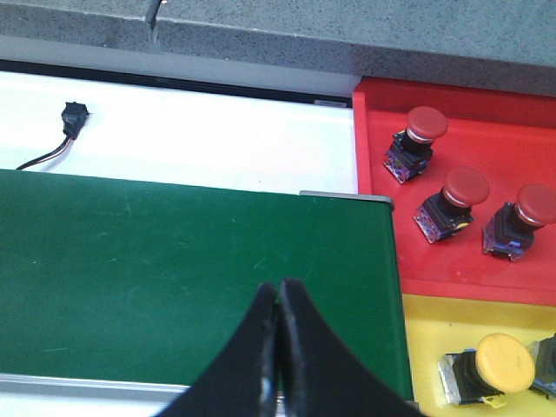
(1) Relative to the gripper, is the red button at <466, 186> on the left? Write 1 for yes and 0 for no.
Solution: 0
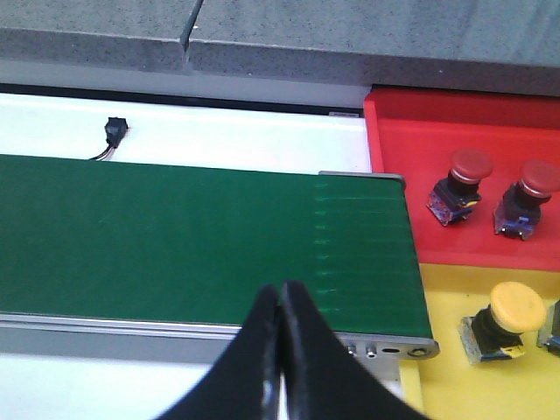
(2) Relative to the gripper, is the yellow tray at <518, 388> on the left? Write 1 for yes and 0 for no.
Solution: 0
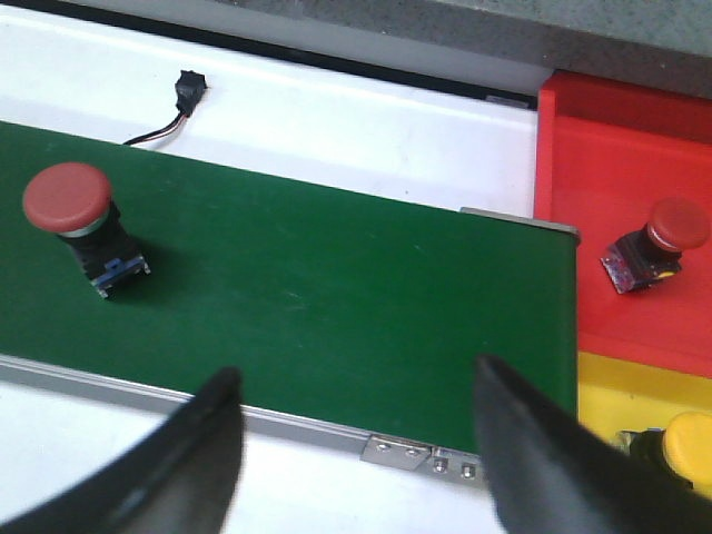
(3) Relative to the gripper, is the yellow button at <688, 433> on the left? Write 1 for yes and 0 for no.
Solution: 0
